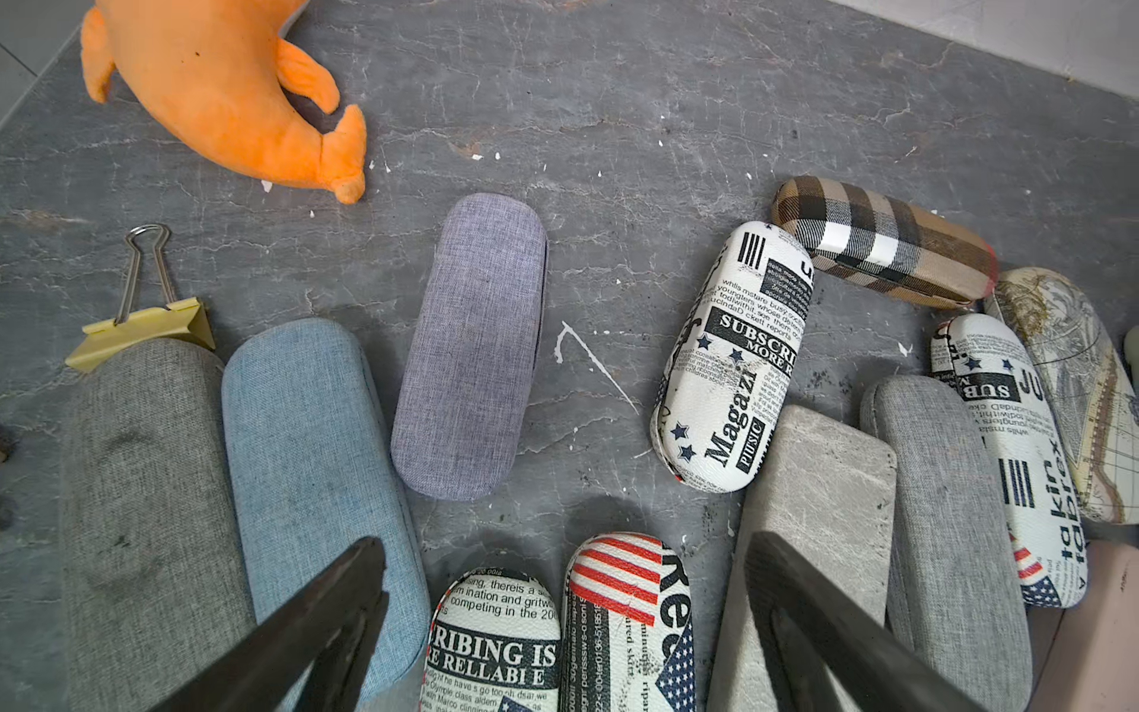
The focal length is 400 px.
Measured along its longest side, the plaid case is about sixteen centimetres.
